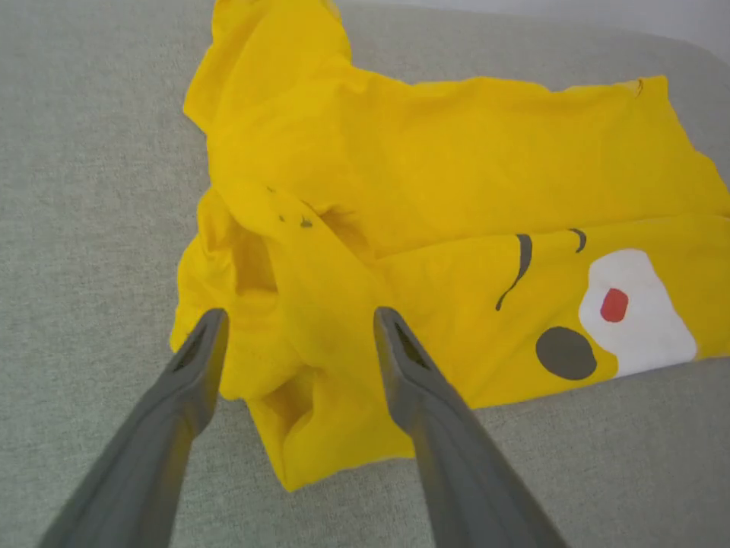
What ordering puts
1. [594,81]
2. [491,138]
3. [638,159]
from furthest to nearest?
[594,81], [638,159], [491,138]

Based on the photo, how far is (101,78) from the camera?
197 mm

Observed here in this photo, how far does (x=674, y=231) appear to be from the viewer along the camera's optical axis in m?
0.266

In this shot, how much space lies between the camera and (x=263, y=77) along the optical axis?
0.200m

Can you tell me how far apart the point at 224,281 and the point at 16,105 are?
16.8 centimetres

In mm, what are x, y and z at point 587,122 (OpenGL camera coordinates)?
(170, 116, -304)

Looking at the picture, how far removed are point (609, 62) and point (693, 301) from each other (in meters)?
0.264

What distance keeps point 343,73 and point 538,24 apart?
0.293 m

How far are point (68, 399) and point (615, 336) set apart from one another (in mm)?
282

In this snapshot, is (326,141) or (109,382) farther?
(326,141)

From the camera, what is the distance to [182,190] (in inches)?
7.23

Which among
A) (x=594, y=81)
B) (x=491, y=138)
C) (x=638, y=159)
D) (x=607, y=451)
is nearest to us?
(x=607, y=451)

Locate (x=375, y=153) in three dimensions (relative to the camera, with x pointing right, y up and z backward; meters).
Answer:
(0.005, 0.068, -0.214)

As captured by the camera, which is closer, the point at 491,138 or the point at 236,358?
the point at 236,358

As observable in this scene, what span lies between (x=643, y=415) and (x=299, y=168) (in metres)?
0.246

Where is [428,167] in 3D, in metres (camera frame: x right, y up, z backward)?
(0.038, 0.064, -0.234)

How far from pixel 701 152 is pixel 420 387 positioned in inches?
17.21

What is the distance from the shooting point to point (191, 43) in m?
0.229

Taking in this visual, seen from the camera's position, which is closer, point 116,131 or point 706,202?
point 116,131

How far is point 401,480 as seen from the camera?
0.178 m

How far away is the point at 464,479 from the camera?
2.51 inches

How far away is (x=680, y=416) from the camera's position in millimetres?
254

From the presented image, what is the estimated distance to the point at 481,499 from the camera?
0.060 meters
